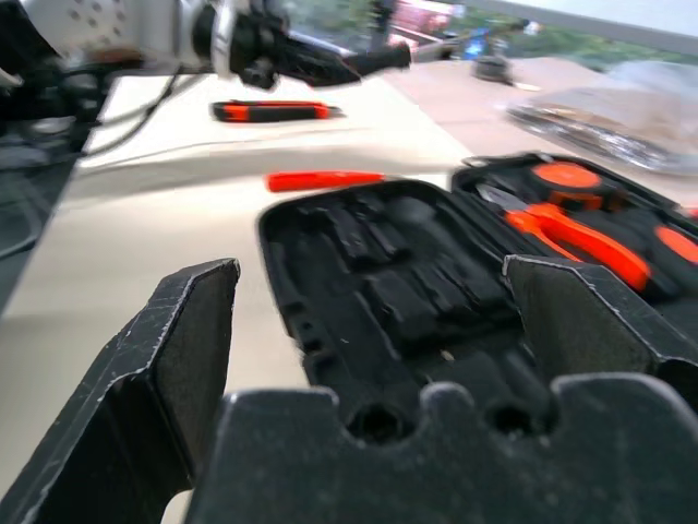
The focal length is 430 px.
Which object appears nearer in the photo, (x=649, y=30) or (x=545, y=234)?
(x=545, y=234)

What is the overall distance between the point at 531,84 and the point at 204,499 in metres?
0.784

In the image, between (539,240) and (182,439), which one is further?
(539,240)

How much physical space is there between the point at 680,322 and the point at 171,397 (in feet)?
0.850

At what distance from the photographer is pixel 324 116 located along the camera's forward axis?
535mm

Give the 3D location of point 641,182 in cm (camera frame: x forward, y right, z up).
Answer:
(40.4, 28.1, 7.3)

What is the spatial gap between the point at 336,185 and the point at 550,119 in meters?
0.275

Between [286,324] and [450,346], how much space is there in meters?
0.087

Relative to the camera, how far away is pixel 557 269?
79mm

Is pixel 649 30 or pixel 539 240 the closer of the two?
pixel 539 240

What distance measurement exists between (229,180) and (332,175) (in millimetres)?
95

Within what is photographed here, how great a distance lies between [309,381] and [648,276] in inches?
7.98

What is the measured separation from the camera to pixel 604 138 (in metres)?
0.433

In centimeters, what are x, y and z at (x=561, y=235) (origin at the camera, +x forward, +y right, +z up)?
(28.7, 14.5, 1.7)

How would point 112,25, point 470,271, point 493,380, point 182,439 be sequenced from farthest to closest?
point 112,25, point 470,271, point 493,380, point 182,439

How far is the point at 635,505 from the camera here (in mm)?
38

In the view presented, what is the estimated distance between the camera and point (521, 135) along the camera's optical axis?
1.670ft

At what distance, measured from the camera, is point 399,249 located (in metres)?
0.288

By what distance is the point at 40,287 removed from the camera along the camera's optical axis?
0.903ft

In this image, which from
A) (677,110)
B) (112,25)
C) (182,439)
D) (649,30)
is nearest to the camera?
(182,439)

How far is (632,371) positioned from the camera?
0.061 metres

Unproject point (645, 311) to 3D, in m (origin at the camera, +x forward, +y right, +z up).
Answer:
(0.064, 0.045, -0.008)

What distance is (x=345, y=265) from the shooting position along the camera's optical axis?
0.284 m
